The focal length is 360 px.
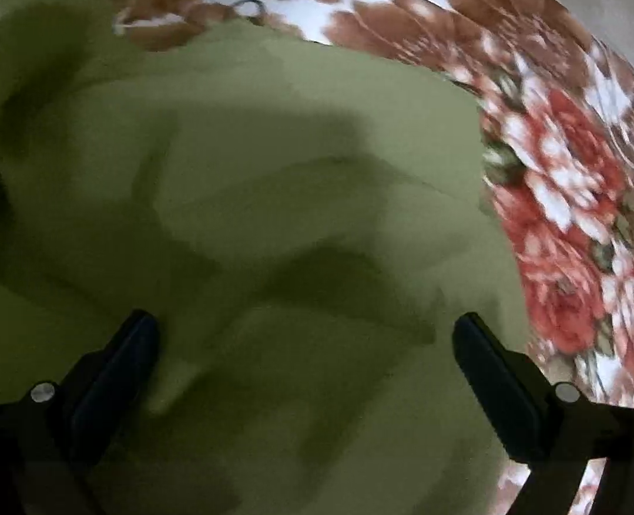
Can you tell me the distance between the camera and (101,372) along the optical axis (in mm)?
77

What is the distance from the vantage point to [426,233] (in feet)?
0.478

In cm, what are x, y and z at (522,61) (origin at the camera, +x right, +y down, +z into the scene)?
(22.6, -20.5, 30.2)

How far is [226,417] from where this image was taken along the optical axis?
0.099m

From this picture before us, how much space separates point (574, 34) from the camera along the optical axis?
0.298m

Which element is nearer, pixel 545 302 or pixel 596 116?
pixel 545 302

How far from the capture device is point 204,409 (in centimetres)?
9.9

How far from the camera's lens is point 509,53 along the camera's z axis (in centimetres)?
30.0

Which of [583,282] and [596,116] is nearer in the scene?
[583,282]

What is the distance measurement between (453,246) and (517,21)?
352 millimetres

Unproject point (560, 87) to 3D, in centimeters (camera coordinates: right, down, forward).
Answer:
(28.2, -18.4, 30.8)

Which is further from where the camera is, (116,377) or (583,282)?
(583,282)

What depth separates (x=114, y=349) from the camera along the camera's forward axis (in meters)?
0.085

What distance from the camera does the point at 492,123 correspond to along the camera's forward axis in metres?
0.281

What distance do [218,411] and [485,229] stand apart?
0.461 feet

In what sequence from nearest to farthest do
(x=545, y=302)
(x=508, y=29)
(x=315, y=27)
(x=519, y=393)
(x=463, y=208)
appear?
(x=519, y=393) < (x=463, y=208) < (x=545, y=302) < (x=315, y=27) < (x=508, y=29)

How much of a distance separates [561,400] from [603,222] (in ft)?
1.092

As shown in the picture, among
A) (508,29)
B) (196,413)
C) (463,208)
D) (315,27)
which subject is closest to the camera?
(196,413)

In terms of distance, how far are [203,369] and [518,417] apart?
9.0 cm

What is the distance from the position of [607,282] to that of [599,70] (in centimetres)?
28.6

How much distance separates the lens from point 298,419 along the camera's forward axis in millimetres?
103

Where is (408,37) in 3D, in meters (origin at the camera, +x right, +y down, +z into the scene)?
(0.087, -0.202, 0.282)

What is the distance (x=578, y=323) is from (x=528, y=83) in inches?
9.66
